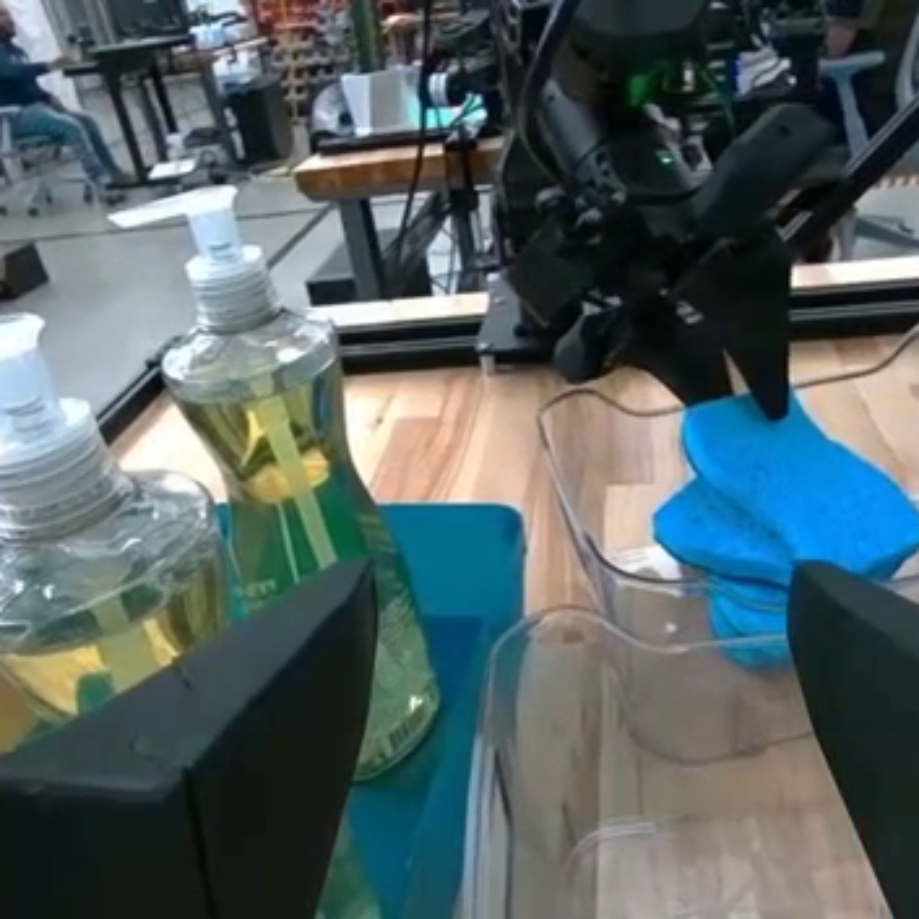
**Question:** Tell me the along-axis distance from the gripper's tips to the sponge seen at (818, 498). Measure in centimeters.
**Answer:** 26.3

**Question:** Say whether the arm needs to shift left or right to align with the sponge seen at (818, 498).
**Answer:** right

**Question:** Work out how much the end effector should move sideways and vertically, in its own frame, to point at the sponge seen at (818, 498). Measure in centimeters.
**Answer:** 12.6 to the right, 9.5 down

